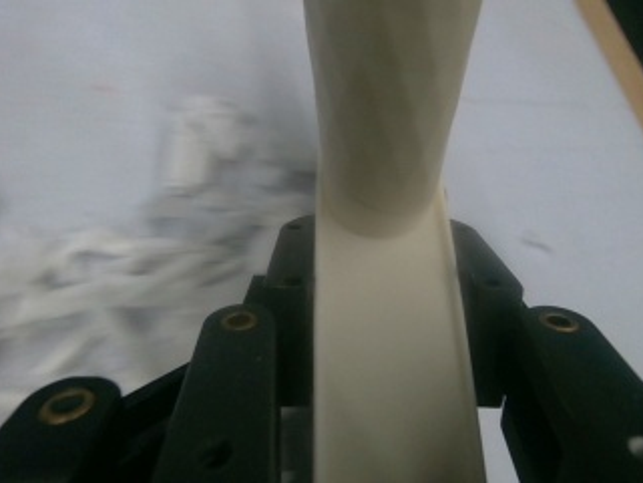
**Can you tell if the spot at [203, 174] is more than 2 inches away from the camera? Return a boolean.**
True

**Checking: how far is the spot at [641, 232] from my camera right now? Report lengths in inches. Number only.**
9.3

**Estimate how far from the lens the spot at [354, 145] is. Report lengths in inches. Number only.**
3.2

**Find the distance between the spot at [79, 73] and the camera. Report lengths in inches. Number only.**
5.6

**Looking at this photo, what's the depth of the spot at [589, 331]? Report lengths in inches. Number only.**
2.7

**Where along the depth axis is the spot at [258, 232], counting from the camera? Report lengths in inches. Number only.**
5.7

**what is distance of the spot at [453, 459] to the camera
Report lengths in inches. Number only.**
2.7

